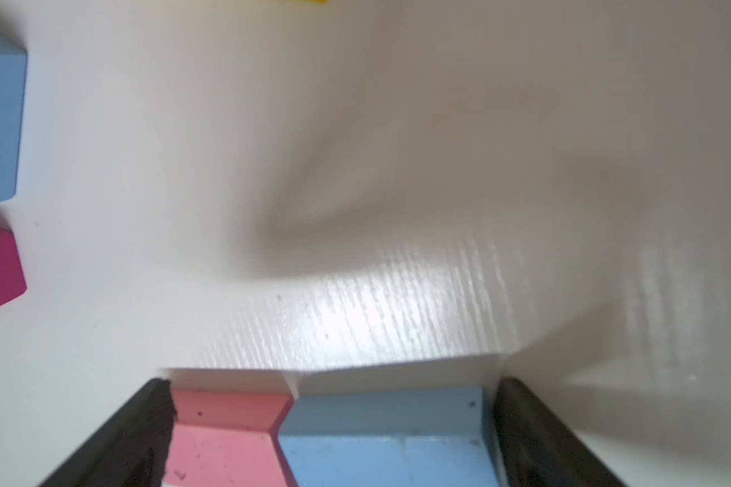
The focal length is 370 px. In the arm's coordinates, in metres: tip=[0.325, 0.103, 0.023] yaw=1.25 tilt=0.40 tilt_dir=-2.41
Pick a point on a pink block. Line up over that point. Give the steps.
Pink block: pixel (230, 455)
Where the gripper would land: (350, 362)
Error right in the image ~ -0.035 m
Error up in the image ~ -0.031 m
Image right, in the arm's axes = (cos(yaw), sin(yaw)) = (cos(1.25), sin(1.25)) = (0.315, 0.949)
Image up, in the arm's axes = (-sin(yaw), cos(yaw)) = (-0.949, 0.315)
Move = error right * image right + error up * image up = -0.035 * (0.315, 0.949) + (-0.031) * (-0.949, 0.315) = (0.018, -0.043) m
Goal = tip + move = (0.325, 0.103) + (0.018, -0.043) = (0.343, 0.060) m
Length of the move = sqrt(0.018**2 + (-0.043)**2) = 0.047 m
Lined up before the move (within 0.02 m)? 0.047 >= 0.02, so no
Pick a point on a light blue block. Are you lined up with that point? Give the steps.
Light blue block: pixel (392, 465)
Where the gripper would land: (350, 362)
Error right in the image ~ 0.015 m
Error up in the image ~ -0.015 m
Image right, in the arm's axes = (cos(yaw), sin(yaw)) = (cos(1.25), sin(1.25)) = (0.315, 0.949)
Image up, in the arm's axes = (-sin(yaw), cos(yaw)) = (-0.949, 0.315)
Move = error right * image right + error up * image up = 0.015 * (0.315, 0.949) + (-0.015) * (-0.949, 0.315) = (0.019, 0.010) m
Goal = tip + move = (0.325, 0.103) + (0.019, 0.010) = (0.344, 0.113) m
Length of the move = sqrt(0.019**2 + 0.010**2) = 0.021 m
Lined up (within 0.02 m)? 0.021 >= 0.02, so no
